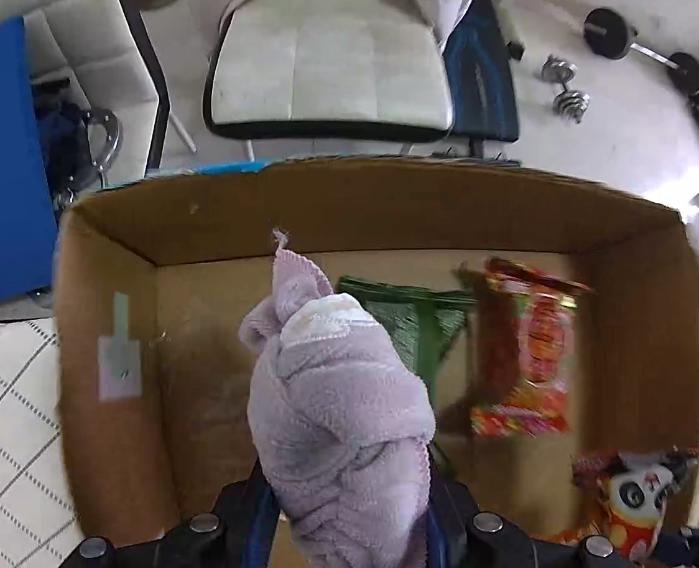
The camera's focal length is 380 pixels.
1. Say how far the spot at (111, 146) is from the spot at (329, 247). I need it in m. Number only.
0.538
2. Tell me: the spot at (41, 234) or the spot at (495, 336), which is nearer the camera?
spot at (495, 336)
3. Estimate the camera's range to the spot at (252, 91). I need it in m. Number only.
0.578
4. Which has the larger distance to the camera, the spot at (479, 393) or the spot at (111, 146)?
spot at (111, 146)
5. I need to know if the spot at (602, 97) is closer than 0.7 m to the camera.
No.
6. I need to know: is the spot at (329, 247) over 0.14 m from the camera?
Yes.
